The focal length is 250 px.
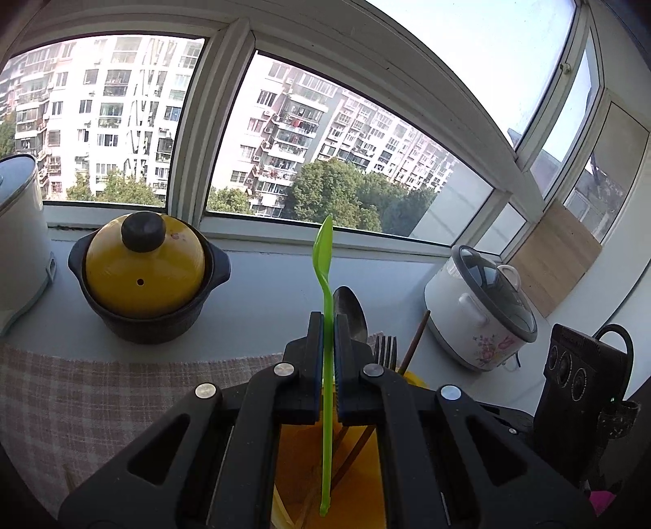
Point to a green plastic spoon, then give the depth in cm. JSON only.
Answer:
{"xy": [324, 261], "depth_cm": 14.1}

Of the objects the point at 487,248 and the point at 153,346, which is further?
the point at 487,248

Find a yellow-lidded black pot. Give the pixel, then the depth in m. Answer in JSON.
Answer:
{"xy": [145, 269], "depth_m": 0.190}

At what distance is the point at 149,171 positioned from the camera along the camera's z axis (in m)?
0.307

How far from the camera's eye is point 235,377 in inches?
9.76

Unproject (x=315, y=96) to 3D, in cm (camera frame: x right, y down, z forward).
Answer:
(-1.7, -25.2, 33.7)

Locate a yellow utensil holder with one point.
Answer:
[358, 480]

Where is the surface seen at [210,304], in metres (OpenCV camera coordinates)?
(-0.157, 0.065, 0.309)

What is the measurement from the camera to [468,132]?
0.415m

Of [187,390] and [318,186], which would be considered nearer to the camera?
[187,390]

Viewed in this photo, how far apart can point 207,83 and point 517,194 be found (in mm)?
979

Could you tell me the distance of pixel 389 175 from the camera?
521 mm

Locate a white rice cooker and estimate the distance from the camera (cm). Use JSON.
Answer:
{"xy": [484, 305], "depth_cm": 34.9}

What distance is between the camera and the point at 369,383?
7.4cm

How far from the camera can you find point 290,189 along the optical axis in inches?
17.77

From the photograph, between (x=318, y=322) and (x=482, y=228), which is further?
(x=482, y=228)

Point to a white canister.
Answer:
[20,244]

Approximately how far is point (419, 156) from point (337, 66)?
310mm

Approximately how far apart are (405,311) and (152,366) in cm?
45.4

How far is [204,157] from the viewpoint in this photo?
0.305 meters

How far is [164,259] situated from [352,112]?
0.366 meters

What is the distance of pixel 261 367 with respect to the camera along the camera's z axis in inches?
10.73

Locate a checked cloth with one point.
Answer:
(102, 391)
